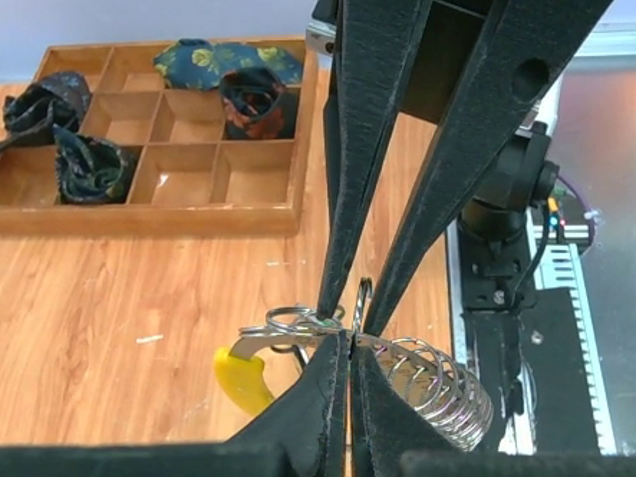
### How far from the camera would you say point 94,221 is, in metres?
0.615

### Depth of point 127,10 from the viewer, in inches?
30.0

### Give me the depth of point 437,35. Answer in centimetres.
13.8

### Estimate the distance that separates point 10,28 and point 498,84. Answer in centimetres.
84.7

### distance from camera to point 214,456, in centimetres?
3.4

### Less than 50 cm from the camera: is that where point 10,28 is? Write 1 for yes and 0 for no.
0

